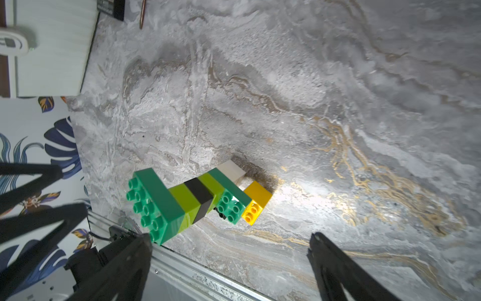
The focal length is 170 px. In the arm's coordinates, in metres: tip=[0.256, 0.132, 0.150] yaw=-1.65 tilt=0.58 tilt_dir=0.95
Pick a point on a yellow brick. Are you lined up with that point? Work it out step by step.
Yellow brick: at (256, 191)
Going straight down, the gripper lands at: (289, 171)
Gap right in the image: about -0.038 m
Gap up in the image: about -0.028 m
Image right, in the arm's axes = (cos(yaw), sin(yaw)) = (cos(-1.65), sin(-1.65)) = (-0.079, -0.997)
Image up, in the arm's axes = (-sin(yaw), cos(yaw)) = (0.997, -0.079)
Move = gap right * image right + gap up * image up = -0.038 * (-0.079, -0.997) + (-0.028) * (0.997, -0.079) = (-0.025, 0.040) m
New position = tip + move = (0.256, 0.132) + (-0.025, 0.040) = (0.231, 0.172) m
Distance to move = sqrt((-0.025)^2 + 0.040^2) = 0.047 m
Lined up (within 0.02 m)? 0.047 >= 0.02, so no
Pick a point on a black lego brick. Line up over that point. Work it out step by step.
Black lego brick: at (199, 190)
Going straight down, the gripper lands at: (289, 171)
Gap right in the image: about -0.076 m
Gap up in the image: about -0.009 m
Image right, in the arm's axes = (cos(yaw), sin(yaw)) = (cos(-1.65), sin(-1.65)) = (-0.079, -0.997)
Image up, in the arm's axes = (-sin(yaw), cos(yaw)) = (0.997, -0.079)
Move = gap right * image right + gap up * image up = -0.076 * (-0.079, -0.997) + (-0.009) * (0.997, -0.079) = (-0.003, 0.076) m
New position = tip + move = (0.256, 0.132) + (-0.003, 0.076) = (0.253, 0.208) m
Distance to move = sqrt((-0.003)^2 + 0.076^2) = 0.076 m
Already lined up (within 0.02 m)? 0.076 >= 0.02, so no
